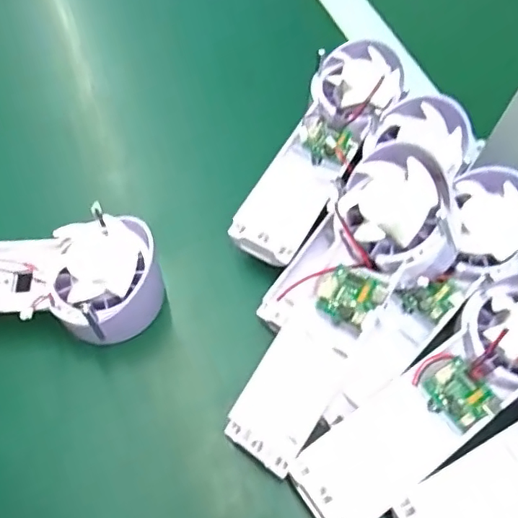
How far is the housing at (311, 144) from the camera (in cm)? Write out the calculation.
Opposite edges: (379, 40), (263, 261)
Real span ≈ 16.3 cm
Span in pixels = √((379 - 263)² + (261 - 40)²) = 250 px
Focal length ≈ 530 px
Distance = focal length × real span / span in pixels = 530 × 16.3 / 250 = 34.6 cm
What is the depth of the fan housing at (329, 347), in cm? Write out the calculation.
Opposite edges: (395, 296), (257, 461)
Real span ≈ 11.4 cm
Span in pixels = √((395 - 257)² + (461 - 296)²) = 215 px
Distance = focal length × real span / span in pixels = 530 × 11.4 / 215 = 28.1 cm
